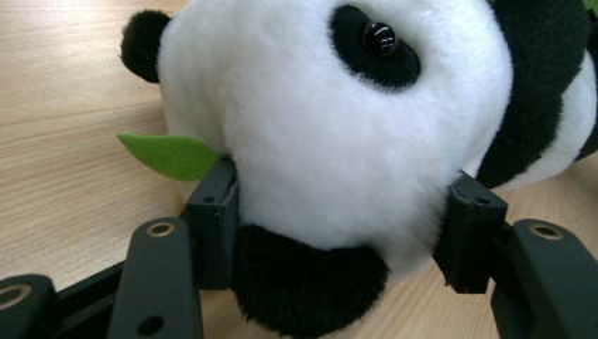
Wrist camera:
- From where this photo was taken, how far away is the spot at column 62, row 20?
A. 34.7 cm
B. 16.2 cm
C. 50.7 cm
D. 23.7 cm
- B. 16.2 cm
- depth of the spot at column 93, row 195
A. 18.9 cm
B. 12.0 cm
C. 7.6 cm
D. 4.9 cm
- B. 12.0 cm
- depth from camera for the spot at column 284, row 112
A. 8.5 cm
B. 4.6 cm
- A. 8.5 cm
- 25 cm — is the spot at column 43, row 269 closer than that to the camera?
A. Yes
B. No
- A. Yes
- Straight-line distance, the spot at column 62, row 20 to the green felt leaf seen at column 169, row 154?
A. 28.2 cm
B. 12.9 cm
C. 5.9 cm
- B. 12.9 cm
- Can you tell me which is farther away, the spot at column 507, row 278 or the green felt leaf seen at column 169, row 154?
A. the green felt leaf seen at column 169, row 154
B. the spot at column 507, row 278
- A. the green felt leaf seen at column 169, row 154
